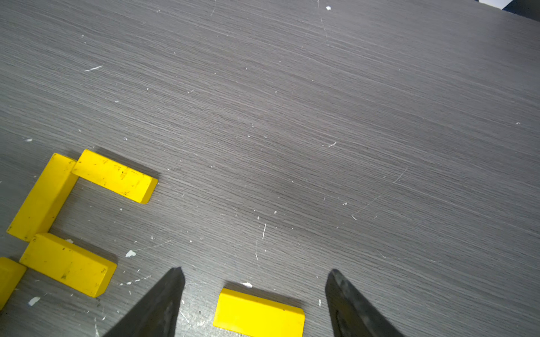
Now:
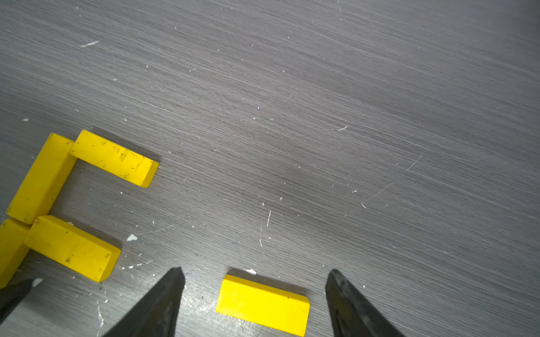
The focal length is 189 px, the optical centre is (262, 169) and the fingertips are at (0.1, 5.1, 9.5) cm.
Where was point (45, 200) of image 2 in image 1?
[46, 218]
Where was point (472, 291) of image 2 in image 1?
[461, 298]
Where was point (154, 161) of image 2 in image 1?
[153, 178]
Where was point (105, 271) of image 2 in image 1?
[101, 286]
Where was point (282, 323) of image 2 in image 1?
[278, 335]
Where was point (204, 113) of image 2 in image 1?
[202, 132]
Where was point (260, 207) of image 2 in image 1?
[255, 221]
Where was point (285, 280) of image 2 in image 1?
[280, 293]
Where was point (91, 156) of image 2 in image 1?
[92, 174]
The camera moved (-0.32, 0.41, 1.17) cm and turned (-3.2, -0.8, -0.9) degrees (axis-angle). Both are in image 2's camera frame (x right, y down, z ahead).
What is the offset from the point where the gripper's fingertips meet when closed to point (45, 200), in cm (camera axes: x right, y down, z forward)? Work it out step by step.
Same point in image 1: (46, 218)
Lens distortion: small
Corrected for the turn = (46, 218) rotated by (3.2, 0.8, 0.9) degrees = (54, 203)
Shift in x = 54 - 45 = 9 px, too small to triangulate
Estimated depth ≈ 20.7 cm
Right of the camera ≈ -23.9 cm
Down from the camera ≈ 3.2 cm
Offset = (right, down, depth) - fingertips = (-23.9, 3.2, 20.7) - (0.1, 5.1, 9.5) = (-24.0, -1.9, 11.2) cm
Between the fingers? no
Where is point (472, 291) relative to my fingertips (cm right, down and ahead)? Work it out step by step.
Same point in image 1: (461, 298)
Lens distortion: small, but non-square pixels can throw off triangulation
Estimated depth ≈ 19.7 cm
Right of the camera ≈ 22.0 cm
Down from the camera ≈ 11.8 cm
Offset = (right, down, depth) - fingertips = (22.0, 11.8, 19.7) - (0.1, 5.1, 9.5) = (21.9, 6.7, 10.2) cm
Between the fingers? no
